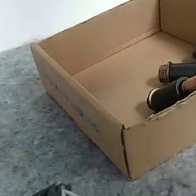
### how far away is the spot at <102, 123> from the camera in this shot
Somewhere near 25.0 cm.

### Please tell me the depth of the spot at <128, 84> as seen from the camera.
Depth: 34.3 cm.

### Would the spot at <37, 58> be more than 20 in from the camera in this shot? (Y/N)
N

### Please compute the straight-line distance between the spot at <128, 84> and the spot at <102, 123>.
10.1 cm or so.

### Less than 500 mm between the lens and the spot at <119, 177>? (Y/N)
Y

